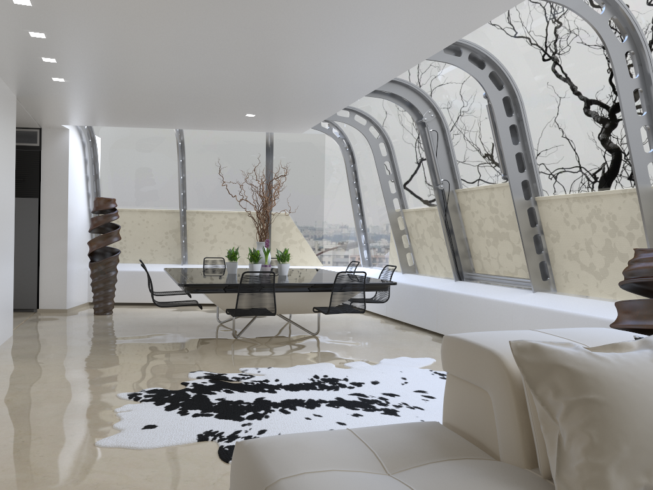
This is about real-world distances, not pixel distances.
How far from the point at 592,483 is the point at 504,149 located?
4.69 m

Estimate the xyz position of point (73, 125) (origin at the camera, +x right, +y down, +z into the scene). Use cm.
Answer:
(-386, -182, 861)

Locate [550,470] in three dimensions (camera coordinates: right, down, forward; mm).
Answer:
(732, 738, 1851)

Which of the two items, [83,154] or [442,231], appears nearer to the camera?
[442,231]

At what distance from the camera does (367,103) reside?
8.16 meters

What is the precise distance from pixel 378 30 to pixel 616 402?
3.56 meters

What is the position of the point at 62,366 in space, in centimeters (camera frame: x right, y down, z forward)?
(-248, 114, 532)

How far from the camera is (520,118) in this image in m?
5.91

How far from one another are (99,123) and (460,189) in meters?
5.35

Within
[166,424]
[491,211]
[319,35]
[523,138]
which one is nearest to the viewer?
[166,424]

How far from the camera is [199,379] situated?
4.88m

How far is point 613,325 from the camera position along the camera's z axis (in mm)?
3787

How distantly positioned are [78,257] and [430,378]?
676cm

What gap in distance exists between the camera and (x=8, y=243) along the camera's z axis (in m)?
6.58

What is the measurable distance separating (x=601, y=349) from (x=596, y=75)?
12.4ft

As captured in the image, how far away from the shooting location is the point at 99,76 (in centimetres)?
593

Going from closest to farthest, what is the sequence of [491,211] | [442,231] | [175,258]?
[491,211]
[442,231]
[175,258]

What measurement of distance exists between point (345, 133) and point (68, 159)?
453 cm

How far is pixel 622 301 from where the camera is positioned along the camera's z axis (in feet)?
12.3

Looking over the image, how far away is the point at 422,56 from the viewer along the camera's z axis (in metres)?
5.07

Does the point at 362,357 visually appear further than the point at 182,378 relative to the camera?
Yes

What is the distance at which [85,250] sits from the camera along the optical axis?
9.79m
